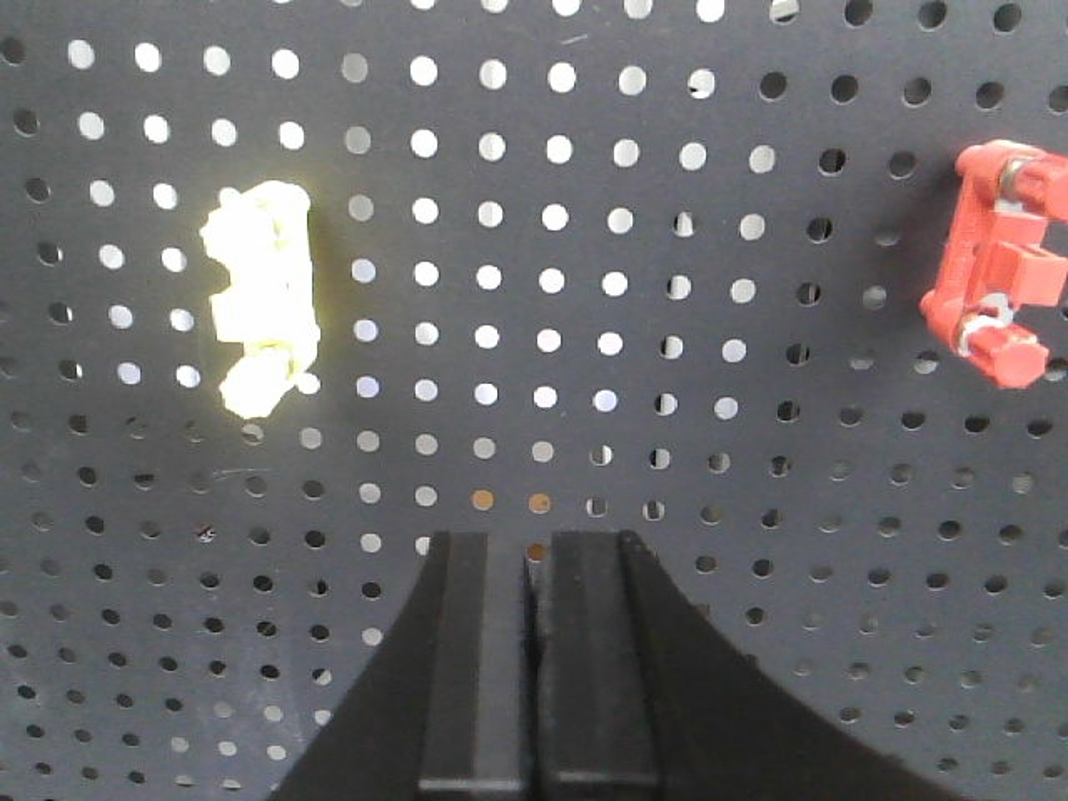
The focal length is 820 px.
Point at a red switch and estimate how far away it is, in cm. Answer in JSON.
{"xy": [1002, 257], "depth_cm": 18.4}
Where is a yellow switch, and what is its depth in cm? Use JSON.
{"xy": [259, 301], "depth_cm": 19.1}
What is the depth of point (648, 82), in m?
0.195
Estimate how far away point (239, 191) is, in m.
0.210
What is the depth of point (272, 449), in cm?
23.5
